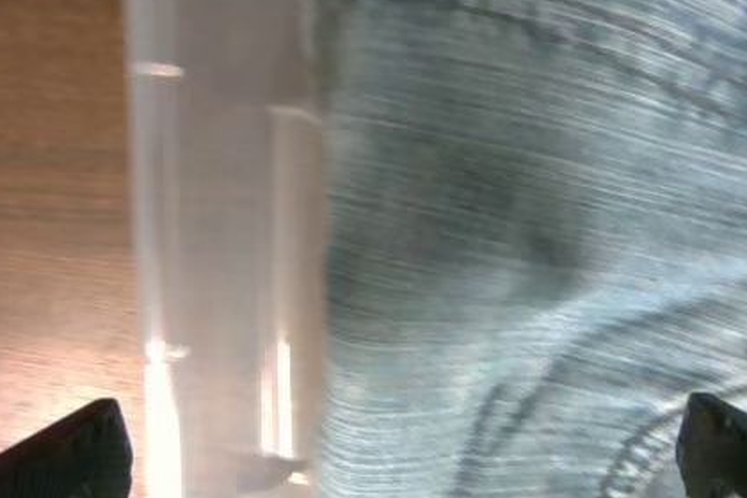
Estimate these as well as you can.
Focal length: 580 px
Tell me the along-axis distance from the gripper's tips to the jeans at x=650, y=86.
0.136 meters.

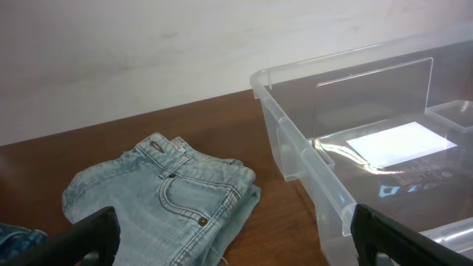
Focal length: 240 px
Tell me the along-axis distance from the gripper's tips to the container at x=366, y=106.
0.301 meters.

